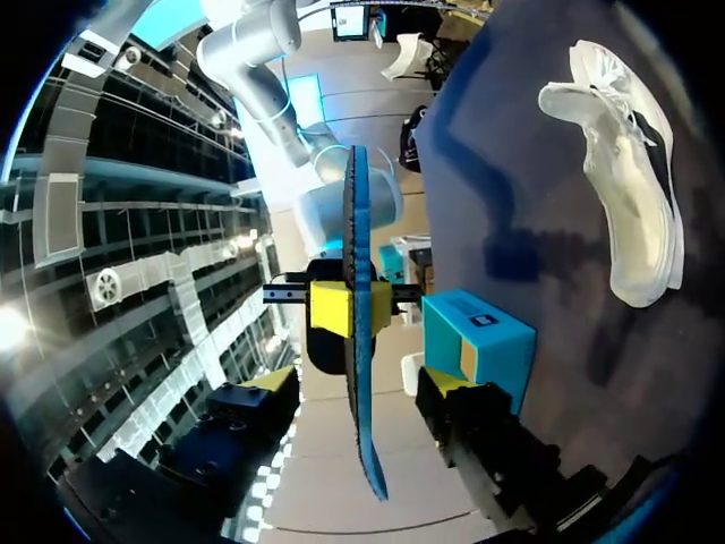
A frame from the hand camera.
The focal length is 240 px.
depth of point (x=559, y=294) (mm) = 294
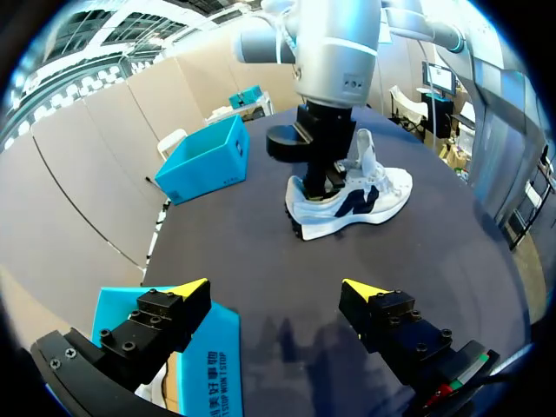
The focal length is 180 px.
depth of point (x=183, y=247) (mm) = 458
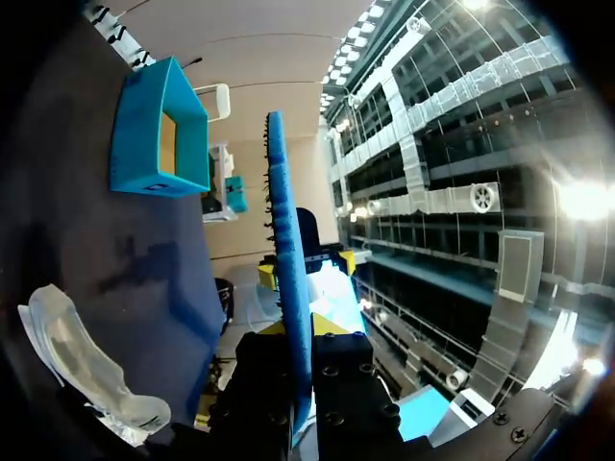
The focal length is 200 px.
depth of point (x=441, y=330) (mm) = 4353
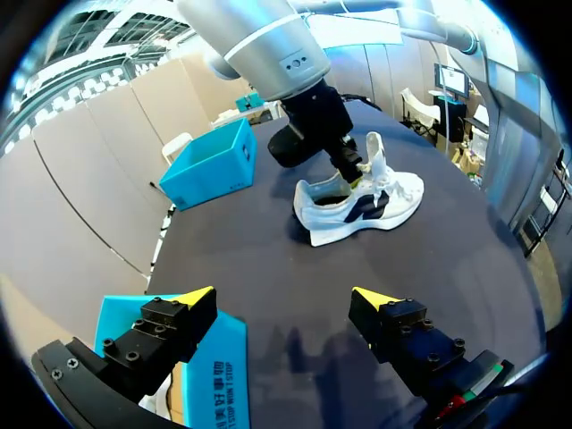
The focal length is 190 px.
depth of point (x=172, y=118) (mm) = 1976
